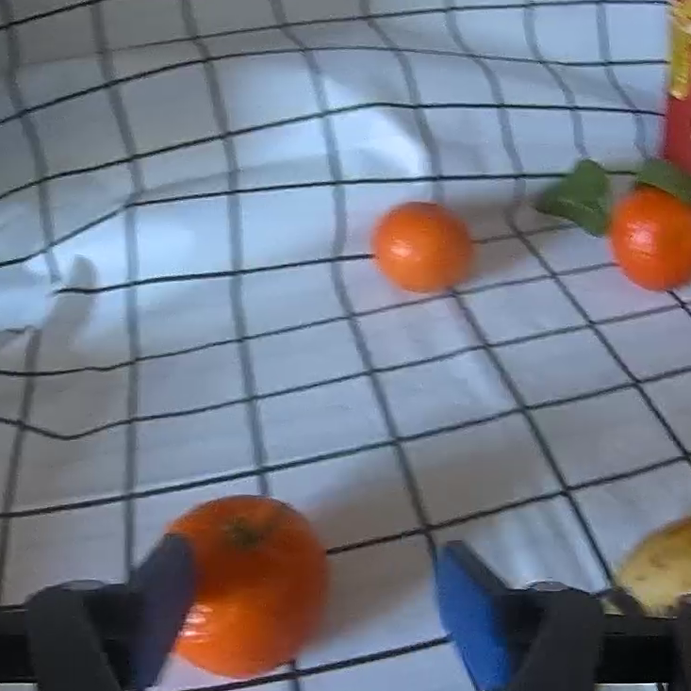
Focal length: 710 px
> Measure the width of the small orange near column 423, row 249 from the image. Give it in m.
0.04 meters
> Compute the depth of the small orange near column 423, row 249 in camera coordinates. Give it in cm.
29 centimeters
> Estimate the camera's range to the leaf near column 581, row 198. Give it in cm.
32 centimeters
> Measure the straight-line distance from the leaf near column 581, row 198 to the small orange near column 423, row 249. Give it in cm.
10 centimeters
